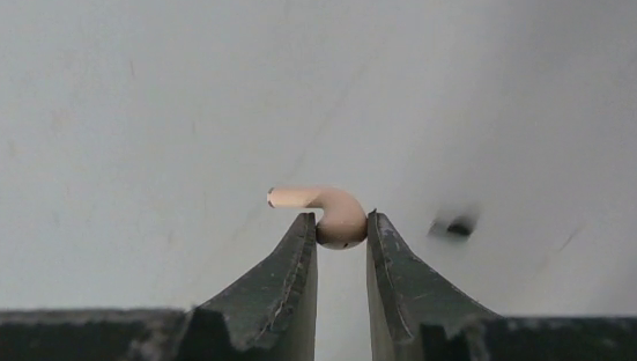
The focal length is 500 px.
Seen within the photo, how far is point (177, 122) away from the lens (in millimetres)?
325

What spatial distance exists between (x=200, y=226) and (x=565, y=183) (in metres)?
0.27

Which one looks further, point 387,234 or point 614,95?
point 614,95

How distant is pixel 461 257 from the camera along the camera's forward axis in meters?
0.36

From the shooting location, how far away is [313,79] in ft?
1.11

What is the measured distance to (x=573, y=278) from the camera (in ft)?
1.23

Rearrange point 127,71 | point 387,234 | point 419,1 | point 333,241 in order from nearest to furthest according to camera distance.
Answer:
point 387,234
point 333,241
point 127,71
point 419,1

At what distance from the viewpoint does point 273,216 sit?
336mm

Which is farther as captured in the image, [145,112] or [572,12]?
[572,12]

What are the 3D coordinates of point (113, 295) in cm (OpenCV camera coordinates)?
(-12.9, 7.2, 32.2)

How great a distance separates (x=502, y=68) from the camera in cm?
36.1

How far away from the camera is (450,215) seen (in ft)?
1.17

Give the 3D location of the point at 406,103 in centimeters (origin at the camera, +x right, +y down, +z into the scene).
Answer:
(6.3, -5.5, 34.9)

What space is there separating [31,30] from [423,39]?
255 mm

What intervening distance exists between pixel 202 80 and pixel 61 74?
0.278 ft

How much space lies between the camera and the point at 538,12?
365 mm

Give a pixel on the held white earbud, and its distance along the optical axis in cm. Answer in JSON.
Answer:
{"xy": [334, 213], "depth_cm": 14.2}

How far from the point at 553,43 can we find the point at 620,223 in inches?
5.98
